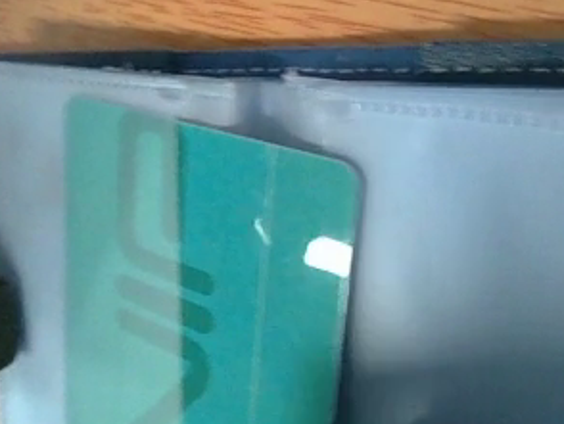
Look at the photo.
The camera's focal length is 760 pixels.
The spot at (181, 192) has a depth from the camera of 11 centimeters.
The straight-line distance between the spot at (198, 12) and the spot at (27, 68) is 3 centimeters.
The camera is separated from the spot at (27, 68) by 13 centimeters.
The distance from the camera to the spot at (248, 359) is 11 centimeters.
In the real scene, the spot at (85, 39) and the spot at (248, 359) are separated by 7 centimeters, point to point.
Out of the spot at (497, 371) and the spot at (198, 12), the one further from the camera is the spot at (198, 12).
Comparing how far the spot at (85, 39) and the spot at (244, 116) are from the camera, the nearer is the spot at (244, 116).
